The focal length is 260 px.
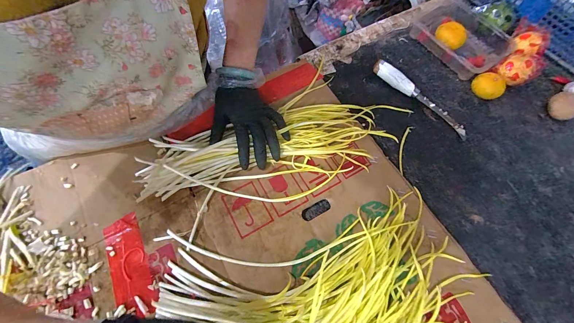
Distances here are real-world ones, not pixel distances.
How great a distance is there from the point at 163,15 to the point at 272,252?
0.961ft

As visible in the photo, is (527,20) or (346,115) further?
(527,20)

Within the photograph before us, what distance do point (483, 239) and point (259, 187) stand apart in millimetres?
339

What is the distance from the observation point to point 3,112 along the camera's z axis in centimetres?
19.0

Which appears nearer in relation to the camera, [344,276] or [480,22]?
[344,276]

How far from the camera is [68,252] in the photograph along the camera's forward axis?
33.4 centimetres

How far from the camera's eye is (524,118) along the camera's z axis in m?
0.481

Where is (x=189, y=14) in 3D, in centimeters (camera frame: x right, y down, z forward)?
(-8.5, -12.7, 22.1)

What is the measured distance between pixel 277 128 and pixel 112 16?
0.252 metres

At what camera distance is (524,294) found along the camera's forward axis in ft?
1.135

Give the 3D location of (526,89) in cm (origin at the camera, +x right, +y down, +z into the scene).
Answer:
(47.8, -14.5, 51.1)

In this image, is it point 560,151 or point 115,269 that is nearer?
point 115,269

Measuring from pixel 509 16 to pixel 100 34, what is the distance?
710mm

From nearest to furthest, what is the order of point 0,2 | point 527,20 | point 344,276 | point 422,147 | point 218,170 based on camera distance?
1. point 0,2
2. point 344,276
3. point 218,170
4. point 422,147
5. point 527,20

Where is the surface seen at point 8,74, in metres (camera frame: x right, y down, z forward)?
(-0.188, -0.059, 0.172)

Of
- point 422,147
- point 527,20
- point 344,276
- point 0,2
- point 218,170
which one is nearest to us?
point 0,2

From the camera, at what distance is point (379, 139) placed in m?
0.443

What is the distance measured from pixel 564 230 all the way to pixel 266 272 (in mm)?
450

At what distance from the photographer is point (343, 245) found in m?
0.352

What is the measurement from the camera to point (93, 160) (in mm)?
389

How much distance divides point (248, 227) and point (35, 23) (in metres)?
0.290

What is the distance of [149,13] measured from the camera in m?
0.204

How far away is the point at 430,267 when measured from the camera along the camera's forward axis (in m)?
0.344
